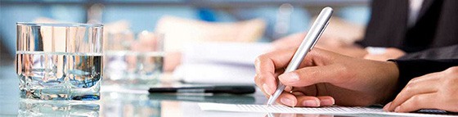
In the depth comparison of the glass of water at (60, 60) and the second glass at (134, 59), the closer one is the glass of water.
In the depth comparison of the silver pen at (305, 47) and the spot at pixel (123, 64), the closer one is the silver pen at (305, 47).
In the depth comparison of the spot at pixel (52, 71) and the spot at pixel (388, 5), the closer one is the spot at pixel (52, 71).
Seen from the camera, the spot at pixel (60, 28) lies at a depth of 4.5 feet.
